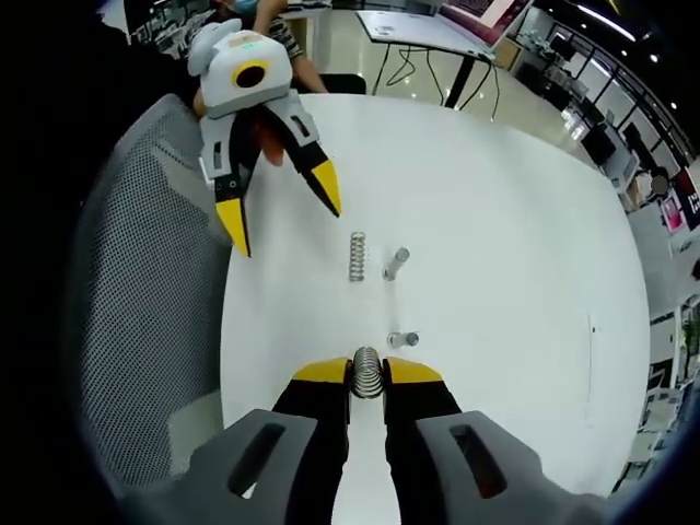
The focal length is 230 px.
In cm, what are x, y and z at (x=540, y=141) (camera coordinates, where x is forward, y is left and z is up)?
(41.0, -48.6, 31.6)

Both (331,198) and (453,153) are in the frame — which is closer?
(331,198)

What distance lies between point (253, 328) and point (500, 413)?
30.7 cm

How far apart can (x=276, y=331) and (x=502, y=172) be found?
0.431 metres

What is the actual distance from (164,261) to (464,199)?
383mm

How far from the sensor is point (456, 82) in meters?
0.524

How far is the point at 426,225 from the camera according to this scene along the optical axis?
0.279 m

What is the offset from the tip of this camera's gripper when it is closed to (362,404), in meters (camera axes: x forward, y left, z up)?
(0.074, 0.000, -0.081)

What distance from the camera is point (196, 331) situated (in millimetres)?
209

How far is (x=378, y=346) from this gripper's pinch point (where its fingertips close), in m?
0.101

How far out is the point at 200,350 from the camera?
0.211 m

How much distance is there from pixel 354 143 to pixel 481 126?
11.78 inches

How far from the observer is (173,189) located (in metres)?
0.182

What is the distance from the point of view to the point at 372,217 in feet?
0.908

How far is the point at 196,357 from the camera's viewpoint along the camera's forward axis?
202 mm

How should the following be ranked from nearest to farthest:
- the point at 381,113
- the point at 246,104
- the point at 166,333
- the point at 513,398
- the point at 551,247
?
1. the point at 246,104
2. the point at 166,333
3. the point at 513,398
4. the point at 551,247
5. the point at 381,113

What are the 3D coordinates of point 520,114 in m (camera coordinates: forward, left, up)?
(1.662, -1.746, 1.577)

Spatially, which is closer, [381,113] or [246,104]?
[246,104]

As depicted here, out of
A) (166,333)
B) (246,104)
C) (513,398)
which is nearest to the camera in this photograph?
(246,104)

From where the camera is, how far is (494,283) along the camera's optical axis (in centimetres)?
25.7

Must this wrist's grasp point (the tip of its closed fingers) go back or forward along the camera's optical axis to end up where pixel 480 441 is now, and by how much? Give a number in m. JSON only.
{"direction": "back", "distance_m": 0.085}

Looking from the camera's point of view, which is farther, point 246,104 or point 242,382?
point 242,382

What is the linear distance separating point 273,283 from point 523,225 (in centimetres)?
36.7

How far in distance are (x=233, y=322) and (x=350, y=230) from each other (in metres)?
0.170

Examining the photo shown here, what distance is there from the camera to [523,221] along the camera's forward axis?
0.987ft

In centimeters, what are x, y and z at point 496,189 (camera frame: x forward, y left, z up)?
(31.8, -22.5, 11.5)

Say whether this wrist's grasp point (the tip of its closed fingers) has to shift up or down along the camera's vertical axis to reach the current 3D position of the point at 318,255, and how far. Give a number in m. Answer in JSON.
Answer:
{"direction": "up", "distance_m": 0.067}
